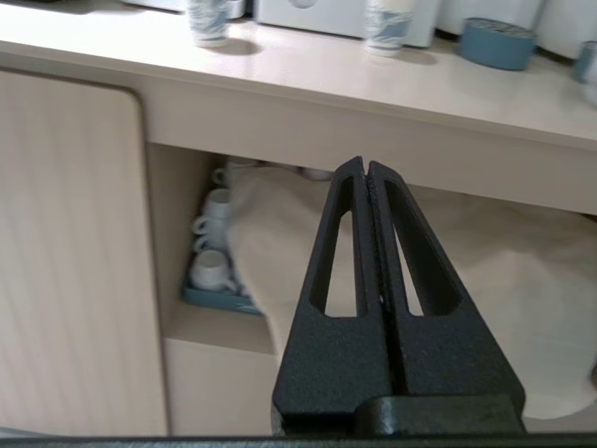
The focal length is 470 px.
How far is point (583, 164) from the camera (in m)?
0.56
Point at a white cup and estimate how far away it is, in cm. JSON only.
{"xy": [212, 274], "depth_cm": 85.5}
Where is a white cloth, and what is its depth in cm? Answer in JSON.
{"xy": [527, 251], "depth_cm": 80.4}
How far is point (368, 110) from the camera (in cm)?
54.3
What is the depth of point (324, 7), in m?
0.72
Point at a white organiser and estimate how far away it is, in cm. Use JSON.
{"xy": [333, 16], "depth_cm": 72.3}
